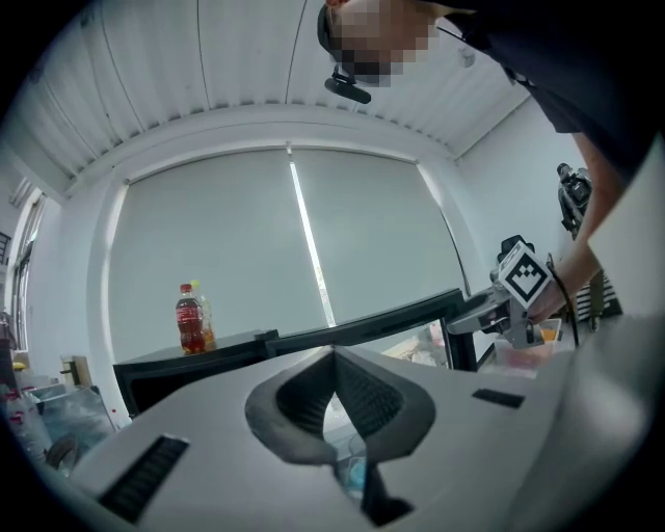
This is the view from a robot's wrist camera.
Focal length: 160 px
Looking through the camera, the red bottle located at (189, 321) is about 286mm away.
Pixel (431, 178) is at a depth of 1705mm.
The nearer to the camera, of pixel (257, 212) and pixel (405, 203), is pixel (257, 212).
